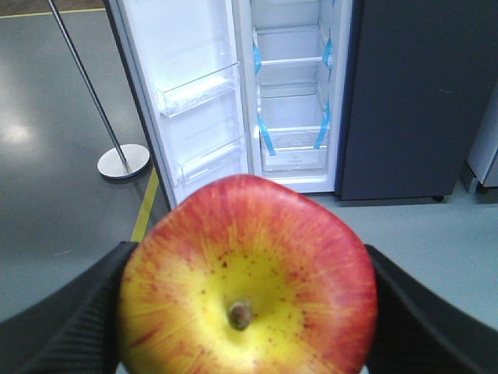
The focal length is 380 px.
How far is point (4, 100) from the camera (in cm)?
280.4
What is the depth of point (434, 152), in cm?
151.1
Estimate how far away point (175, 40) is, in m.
1.093
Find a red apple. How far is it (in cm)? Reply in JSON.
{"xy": [249, 281], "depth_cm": 9.6}
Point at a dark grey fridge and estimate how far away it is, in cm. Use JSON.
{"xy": [412, 93], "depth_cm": 134.5}
